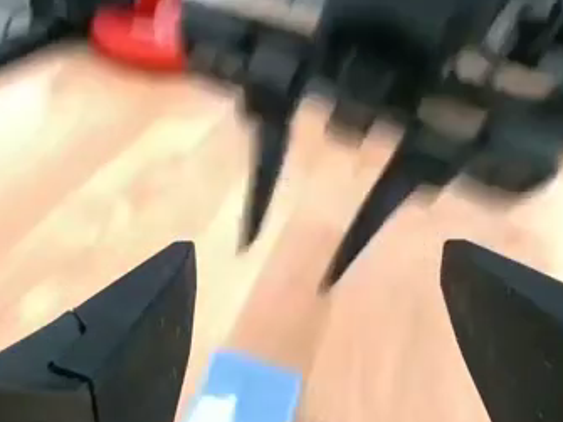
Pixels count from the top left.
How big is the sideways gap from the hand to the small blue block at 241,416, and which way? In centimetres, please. 2.1 centimetres left.
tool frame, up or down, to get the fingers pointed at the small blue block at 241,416 Down.
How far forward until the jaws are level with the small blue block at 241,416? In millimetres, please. 84 millimetres.
